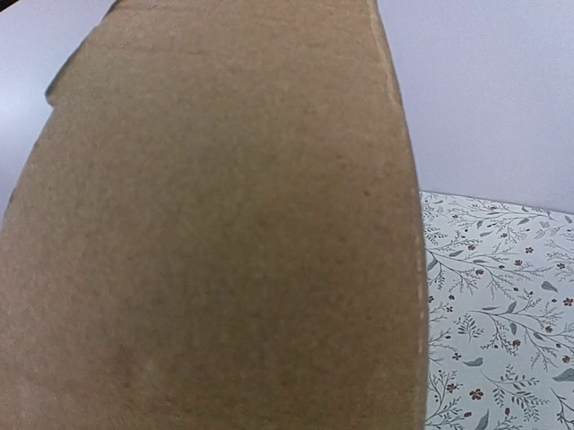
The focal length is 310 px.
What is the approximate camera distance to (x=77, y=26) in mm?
515

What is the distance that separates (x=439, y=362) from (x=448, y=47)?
57.5 cm

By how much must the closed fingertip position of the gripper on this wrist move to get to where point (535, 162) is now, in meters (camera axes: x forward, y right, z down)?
(0.370, 0.491, -0.154)

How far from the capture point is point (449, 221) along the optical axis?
619 millimetres

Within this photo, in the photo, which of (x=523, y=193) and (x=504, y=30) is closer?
(x=504, y=30)

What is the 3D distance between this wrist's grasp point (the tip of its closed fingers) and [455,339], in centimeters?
38.6

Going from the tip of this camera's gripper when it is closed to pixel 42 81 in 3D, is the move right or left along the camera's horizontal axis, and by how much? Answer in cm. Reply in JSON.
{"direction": "left", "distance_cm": 62.1}

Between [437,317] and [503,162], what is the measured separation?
14.63 inches

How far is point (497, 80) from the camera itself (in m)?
0.452

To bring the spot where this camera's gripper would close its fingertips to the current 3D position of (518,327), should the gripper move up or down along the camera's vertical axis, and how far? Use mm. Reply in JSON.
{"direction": "down", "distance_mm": 107}

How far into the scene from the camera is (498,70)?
1.437 ft

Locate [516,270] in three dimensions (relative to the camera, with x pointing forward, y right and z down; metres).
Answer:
(0.409, 0.382, 0.097)

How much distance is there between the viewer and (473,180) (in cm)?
63.4

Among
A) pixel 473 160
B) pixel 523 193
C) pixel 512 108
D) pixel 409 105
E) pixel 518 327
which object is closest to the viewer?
pixel 518 327

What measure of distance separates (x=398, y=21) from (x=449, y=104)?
21.8 centimetres

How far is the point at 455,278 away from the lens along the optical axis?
471 mm

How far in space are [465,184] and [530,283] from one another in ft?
1.129

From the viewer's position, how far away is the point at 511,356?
11.61 inches

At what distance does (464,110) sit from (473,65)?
10.5 cm

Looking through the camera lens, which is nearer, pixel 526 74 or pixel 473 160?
pixel 526 74

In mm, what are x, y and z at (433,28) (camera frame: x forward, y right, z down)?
(501, 299, -381)

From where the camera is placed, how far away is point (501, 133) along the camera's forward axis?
1.658 ft

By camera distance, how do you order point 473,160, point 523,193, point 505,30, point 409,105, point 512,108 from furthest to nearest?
point 409,105 > point 473,160 > point 523,193 > point 512,108 > point 505,30

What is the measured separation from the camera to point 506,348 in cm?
30.9

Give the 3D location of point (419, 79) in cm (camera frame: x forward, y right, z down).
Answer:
(61.2, 30.1, -30.8)

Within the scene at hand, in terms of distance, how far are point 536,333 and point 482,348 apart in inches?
3.24

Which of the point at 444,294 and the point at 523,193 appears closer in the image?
the point at 444,294
